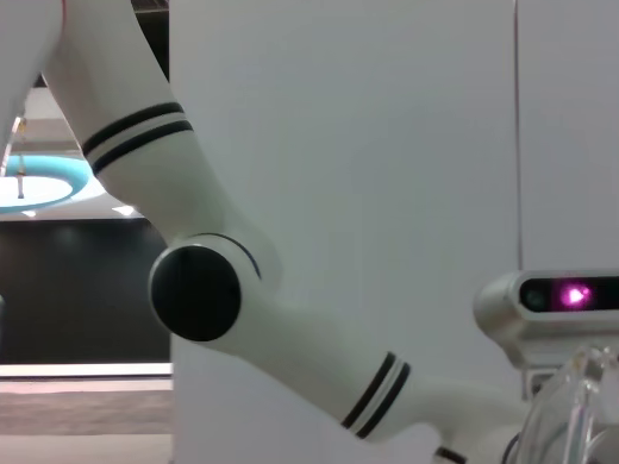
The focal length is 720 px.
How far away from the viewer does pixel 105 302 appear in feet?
13.129

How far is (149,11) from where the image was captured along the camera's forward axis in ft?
12.296

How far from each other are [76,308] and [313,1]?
353.3 centimetres

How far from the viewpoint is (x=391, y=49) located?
0.775 metres

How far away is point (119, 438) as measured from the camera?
3277 millimetres

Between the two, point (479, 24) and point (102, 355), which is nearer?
point (479, 24)

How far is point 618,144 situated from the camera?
2.396 feet

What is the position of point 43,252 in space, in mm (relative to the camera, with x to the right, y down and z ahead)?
(-1480, 117, 4060)

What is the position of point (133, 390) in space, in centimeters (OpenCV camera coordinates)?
(-93.5, 84.9, 385.0)

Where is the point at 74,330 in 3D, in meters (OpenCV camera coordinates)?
(-1.295, 0.543, 4.001)

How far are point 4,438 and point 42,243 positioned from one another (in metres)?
1.190

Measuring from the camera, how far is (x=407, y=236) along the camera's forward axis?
0.746 metres

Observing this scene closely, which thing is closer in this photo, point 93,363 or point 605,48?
point 605,48

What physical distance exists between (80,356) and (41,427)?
67.2 centimetres

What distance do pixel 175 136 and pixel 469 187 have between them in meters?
0.395

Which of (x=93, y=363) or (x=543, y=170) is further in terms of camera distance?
(x=93, y=363)

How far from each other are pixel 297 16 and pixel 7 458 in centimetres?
287.1

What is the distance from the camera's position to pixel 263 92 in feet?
2.574

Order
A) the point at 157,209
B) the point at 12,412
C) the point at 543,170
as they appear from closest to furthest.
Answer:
the point at 157,209 < the point at 543,170 < the point at 12,412

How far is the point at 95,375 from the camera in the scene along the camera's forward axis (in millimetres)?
3959

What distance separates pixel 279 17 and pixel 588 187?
0.372m

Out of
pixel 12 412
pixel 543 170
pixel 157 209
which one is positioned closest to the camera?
pixel 157 209

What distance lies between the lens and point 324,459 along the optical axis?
2.408 feet
